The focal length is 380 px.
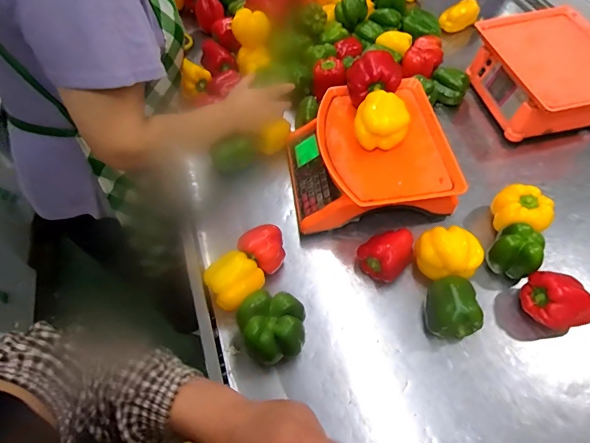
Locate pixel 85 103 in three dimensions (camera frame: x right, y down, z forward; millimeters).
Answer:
(-309, -175, 564)

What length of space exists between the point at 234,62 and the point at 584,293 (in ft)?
2.972

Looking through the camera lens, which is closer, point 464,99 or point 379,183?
point 379,183

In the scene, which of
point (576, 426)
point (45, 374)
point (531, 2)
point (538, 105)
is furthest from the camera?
point (531, 2)

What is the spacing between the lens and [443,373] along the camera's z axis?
598 mm

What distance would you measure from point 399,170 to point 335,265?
0.206 metres

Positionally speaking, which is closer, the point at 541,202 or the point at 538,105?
the point at 541,202

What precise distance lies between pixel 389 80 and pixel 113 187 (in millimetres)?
569

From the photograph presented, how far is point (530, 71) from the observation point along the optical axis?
0.809m

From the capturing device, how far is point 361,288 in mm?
679

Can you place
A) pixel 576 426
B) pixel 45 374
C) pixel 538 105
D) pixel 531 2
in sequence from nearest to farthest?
pixel 45 374
pixel 576 426
pixel 538 105
pixel 531 2

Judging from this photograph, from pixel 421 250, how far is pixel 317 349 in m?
0.237

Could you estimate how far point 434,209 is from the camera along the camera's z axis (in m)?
0.721

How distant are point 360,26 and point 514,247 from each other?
2.318 ft

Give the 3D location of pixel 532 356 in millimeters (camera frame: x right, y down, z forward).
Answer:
(381, 217, 613)

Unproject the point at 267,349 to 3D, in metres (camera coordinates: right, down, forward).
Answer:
(-0.039, 0.185, 0.550)

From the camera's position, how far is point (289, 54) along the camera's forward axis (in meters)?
0.938

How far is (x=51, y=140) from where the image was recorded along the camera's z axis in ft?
2.253

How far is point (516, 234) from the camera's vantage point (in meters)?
0.632

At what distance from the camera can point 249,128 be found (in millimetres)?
785

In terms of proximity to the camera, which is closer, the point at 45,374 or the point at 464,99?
the point at 45,374

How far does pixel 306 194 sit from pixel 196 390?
0.459 metres

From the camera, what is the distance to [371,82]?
2.229 feet
